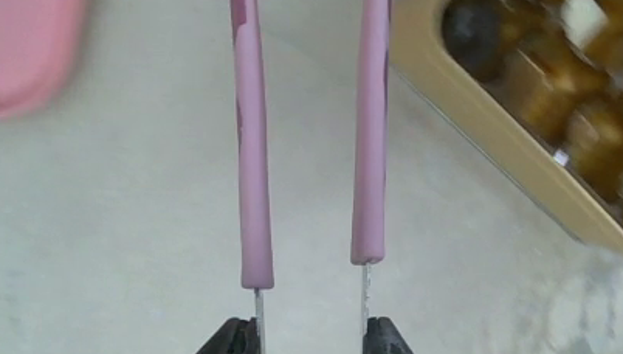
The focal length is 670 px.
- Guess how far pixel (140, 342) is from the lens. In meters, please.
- 0.305m.
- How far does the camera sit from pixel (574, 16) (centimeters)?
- 28.9cm.
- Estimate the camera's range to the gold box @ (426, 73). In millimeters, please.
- 294mm.
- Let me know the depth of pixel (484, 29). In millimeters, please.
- 301mm.
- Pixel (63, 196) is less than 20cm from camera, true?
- No.
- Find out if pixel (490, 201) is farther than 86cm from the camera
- No.
